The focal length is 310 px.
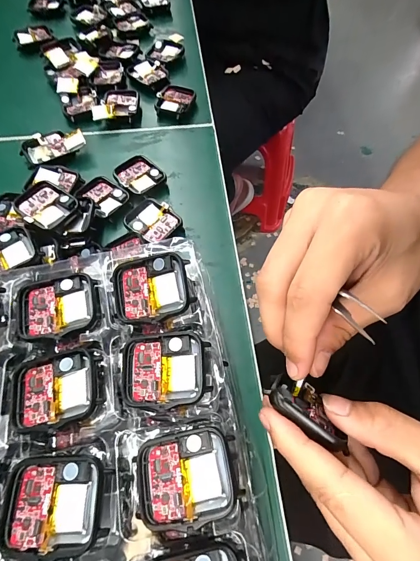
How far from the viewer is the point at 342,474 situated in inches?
4.92

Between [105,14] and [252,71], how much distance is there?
1.128 feet

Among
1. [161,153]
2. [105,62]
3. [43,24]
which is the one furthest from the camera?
[43,24]

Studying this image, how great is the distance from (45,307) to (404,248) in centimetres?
19.9

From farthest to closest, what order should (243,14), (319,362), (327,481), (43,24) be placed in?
(243,14), (43,24), (319,362), (327,481)

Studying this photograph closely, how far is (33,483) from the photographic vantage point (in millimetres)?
141

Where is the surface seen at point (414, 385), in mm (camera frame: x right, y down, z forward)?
(209, 107, 306)

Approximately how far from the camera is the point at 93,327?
0.182m

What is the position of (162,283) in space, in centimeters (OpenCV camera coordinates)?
(-2.8, 0.2, 18.5)

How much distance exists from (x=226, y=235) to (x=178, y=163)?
0.096 meters

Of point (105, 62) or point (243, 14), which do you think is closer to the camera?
point (105, 62)

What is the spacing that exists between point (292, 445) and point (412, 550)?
0.173 ft

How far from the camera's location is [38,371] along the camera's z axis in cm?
17.0

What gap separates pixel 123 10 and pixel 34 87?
17.6 centimetres

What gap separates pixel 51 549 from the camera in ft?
0.418

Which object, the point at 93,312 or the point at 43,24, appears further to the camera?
the point at 43,24

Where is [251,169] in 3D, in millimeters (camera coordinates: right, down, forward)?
(174, -454, 1306)

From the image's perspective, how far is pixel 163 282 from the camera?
18.5 cm

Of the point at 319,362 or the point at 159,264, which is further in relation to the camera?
the point at 159,264

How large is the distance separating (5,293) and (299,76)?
77.0 cm

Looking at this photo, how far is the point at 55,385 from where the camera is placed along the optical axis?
16.6cm

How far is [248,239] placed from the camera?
1.166 metres

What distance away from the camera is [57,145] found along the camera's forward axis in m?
0.315
